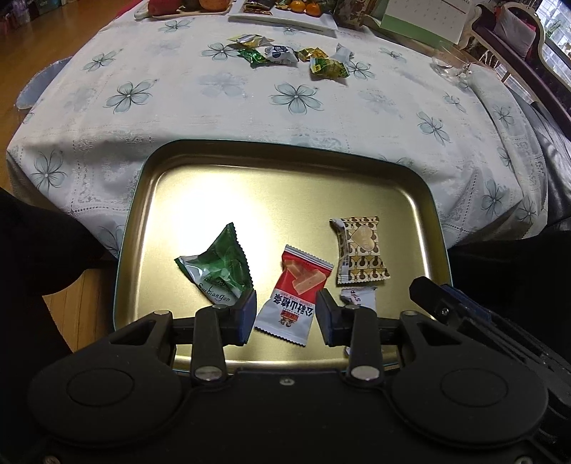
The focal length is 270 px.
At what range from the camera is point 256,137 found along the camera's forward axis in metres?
0.312

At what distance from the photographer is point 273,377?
0.060 m

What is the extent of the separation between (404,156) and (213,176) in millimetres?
264

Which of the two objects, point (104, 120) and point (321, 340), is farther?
point (104, 120)

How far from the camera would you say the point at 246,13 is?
44.4cm

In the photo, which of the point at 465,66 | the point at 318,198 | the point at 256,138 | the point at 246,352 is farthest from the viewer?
the point at 465,66

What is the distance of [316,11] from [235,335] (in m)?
0.744

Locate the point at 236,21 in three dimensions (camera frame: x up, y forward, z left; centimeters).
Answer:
(47.5, 45.2, 11.8)

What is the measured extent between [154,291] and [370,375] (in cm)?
21.1

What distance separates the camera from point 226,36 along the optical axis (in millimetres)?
415

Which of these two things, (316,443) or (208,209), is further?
(208,209)

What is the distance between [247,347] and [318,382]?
0.559ft

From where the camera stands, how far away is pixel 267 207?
268mm

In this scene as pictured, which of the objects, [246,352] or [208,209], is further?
[208,209]

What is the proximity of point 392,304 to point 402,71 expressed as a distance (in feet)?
1.678

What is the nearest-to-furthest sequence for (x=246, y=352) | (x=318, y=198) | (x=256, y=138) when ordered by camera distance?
(x=246, y=352) < (x=318, y=198) < (x=256, y=138)

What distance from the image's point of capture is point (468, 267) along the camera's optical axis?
341 millimetres

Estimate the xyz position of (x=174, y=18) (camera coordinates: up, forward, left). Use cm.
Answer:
(51.2, 43.5, 27.1)

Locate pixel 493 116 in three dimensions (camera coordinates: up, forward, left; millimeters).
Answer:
(294, 475, -518)

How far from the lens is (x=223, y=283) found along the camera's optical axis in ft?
0.673

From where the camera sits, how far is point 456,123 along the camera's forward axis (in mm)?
433

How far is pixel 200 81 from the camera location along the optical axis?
343 mm

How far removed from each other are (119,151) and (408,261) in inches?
15.21
